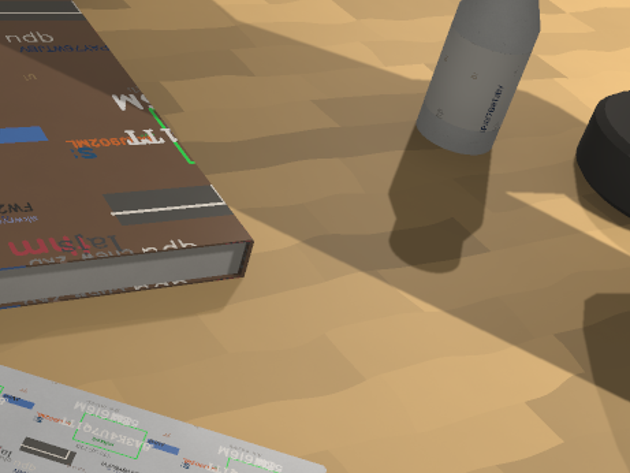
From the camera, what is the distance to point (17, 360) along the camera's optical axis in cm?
40.3

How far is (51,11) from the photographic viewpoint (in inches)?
23.34

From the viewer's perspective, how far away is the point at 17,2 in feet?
1.942

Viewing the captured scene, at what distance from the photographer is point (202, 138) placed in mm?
567

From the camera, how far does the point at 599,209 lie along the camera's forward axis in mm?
614

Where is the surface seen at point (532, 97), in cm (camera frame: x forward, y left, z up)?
(71.2, -13.4, 8.5)

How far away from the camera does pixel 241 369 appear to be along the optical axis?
432mm

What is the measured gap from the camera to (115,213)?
0.459m

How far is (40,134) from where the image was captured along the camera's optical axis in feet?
1.616

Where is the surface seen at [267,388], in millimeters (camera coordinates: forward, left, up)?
(427, 18, -58)

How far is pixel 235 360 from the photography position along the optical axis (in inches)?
17.17
